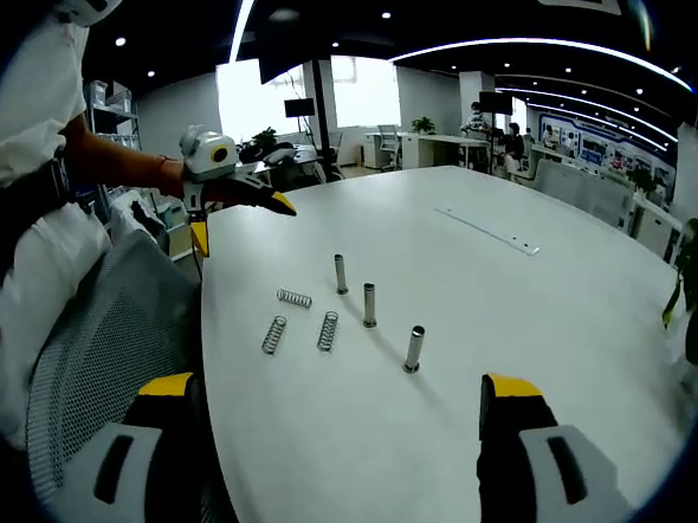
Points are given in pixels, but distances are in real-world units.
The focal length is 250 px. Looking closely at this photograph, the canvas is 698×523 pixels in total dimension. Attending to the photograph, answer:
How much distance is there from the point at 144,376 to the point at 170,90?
16.580 ft

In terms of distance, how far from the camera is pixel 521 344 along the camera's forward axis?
0.24 meters

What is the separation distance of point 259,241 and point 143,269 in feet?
0.89

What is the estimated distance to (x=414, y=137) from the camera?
3.53 meters

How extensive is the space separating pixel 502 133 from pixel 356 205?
3911mm

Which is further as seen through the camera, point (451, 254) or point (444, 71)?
point (444, 71)

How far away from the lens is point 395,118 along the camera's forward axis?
15.928ft

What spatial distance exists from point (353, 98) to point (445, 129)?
2.64 metres

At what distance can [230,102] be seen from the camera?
3.40 metres

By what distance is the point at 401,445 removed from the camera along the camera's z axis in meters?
0.17

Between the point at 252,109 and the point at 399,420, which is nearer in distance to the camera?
the point at 399,420

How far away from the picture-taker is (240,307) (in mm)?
336

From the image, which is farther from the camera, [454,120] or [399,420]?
[454,120]

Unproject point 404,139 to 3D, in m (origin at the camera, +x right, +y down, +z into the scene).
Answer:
(0.927, -2.039, 3.739)

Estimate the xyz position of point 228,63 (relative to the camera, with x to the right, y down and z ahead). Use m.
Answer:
(-2.106, -3.556, 3.005)

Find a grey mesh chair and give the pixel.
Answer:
(102, 361)

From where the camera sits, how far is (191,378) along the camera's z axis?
89mm

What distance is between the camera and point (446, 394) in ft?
0.67
